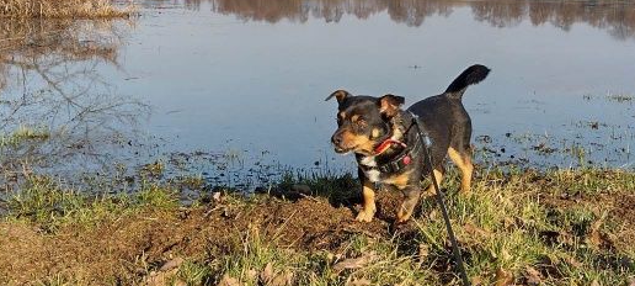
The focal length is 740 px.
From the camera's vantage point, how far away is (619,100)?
8.82 metres

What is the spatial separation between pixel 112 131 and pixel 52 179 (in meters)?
1.98

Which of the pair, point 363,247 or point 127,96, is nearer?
point 363,247

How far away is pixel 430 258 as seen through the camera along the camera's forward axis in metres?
3.60

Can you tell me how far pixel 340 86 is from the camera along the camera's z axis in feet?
31.2

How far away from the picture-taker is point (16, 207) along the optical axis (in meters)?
4.80

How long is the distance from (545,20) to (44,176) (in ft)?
58.8

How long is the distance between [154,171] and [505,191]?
2753 millimetres

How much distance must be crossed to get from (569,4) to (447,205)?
26.9m

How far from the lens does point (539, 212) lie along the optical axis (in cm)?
425

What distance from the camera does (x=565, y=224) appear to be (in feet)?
13.3

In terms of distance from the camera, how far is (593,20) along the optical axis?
21.0 meters

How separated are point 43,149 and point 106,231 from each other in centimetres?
273

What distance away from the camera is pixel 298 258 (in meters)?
3.59

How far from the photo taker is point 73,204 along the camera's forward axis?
15.3 ft

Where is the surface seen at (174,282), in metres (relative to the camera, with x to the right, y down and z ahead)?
(-0.61, 0.60, 3.28)

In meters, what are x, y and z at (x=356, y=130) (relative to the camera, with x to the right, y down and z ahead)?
(0.21, -0.07, 3.97)

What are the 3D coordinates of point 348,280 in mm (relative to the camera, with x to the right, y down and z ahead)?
(140, 588, 3235)

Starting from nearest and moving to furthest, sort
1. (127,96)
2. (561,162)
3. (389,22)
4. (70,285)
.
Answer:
(70,285) → (561,162) → (127,96) → (389,22)

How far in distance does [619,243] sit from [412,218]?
43.9 inches

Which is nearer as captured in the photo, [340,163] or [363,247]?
[363,247]

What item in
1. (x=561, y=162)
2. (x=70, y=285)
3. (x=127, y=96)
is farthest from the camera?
(x=127, y=96)
